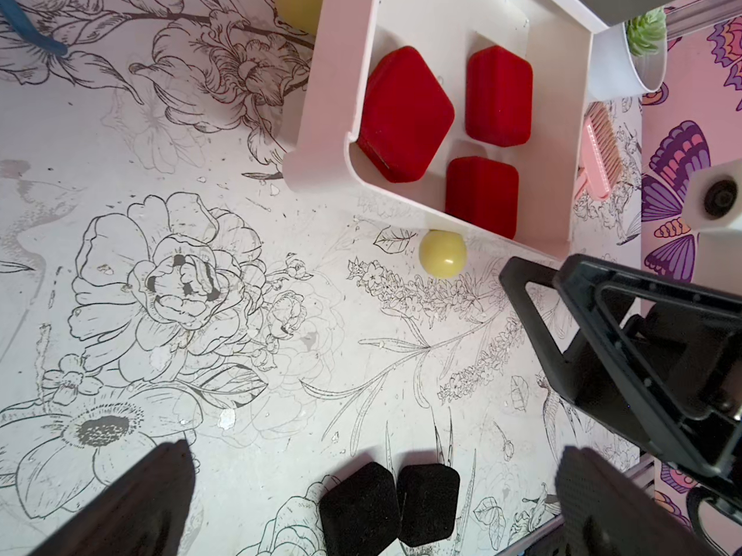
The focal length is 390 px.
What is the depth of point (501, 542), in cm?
42.6
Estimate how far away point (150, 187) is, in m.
0.231
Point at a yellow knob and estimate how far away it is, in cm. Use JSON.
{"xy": [441, 247], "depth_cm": 22.9}
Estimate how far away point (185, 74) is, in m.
0.244
